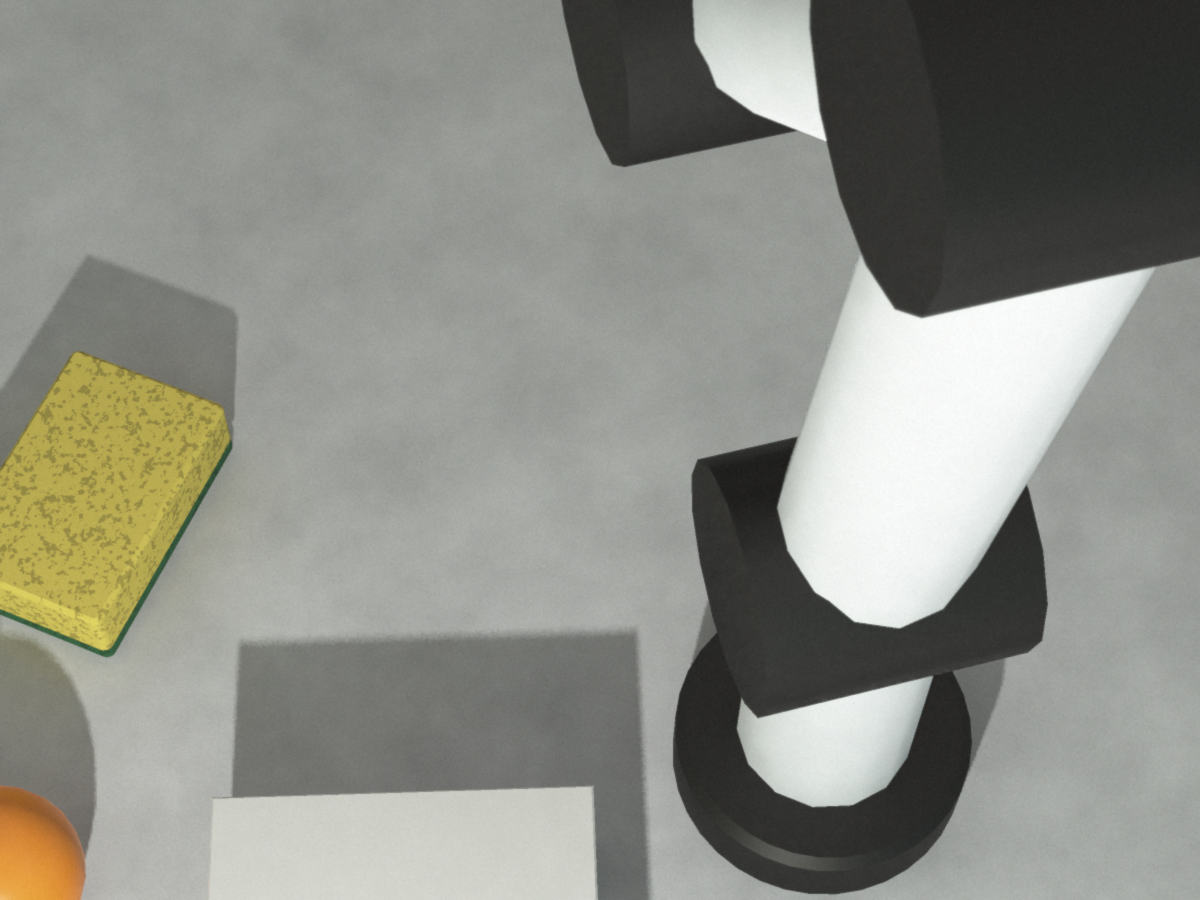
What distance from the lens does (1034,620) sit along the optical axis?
79.9cm

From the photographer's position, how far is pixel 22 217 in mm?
1108

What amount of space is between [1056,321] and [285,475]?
21.27 inches

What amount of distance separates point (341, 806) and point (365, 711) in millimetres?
82

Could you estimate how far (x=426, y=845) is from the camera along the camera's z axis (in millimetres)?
905

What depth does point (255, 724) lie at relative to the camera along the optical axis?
3.237ft

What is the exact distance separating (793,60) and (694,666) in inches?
16.53

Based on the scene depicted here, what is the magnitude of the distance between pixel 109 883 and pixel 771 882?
0.261 metres

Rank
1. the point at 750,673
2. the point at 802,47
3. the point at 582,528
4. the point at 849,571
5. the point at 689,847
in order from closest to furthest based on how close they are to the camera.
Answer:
the point at 802,47, the point at 849,571, the point at 750,673, the point at 689,847, the point at 582,528

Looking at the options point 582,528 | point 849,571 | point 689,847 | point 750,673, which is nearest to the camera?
point 849,571

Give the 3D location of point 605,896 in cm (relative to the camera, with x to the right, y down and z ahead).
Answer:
(0.2, 17.6, 95.2)

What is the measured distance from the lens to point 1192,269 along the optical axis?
1.101 m

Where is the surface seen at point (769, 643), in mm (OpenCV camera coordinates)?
(55, 62, 777)

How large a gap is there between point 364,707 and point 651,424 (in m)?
0.180

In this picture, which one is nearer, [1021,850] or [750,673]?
[750,673]

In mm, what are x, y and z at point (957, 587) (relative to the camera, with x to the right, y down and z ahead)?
(114, 44, 773)

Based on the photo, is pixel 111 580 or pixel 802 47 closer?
pixel 802 47

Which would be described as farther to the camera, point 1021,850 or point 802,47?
point 1021,850

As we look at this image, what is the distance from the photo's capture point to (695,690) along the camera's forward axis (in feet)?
3.143

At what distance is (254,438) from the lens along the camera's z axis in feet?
3.453

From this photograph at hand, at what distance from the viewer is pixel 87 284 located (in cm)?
109.1

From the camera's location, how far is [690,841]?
964 mm

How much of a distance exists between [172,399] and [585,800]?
257mm
